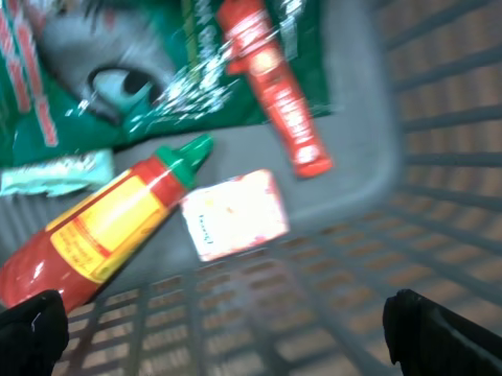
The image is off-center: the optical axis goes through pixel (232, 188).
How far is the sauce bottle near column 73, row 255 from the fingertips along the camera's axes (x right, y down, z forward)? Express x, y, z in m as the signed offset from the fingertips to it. (-0.104, 0.011, 0.131)
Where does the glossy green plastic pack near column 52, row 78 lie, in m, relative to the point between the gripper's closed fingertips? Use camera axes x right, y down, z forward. (-0.114, -0.105, 0.123)
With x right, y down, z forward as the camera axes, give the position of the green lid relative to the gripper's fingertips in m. (-0.035, -0.055, 0.156)
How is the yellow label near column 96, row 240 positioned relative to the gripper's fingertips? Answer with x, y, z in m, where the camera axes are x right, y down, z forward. (-0.090, 0.002, 0.135)
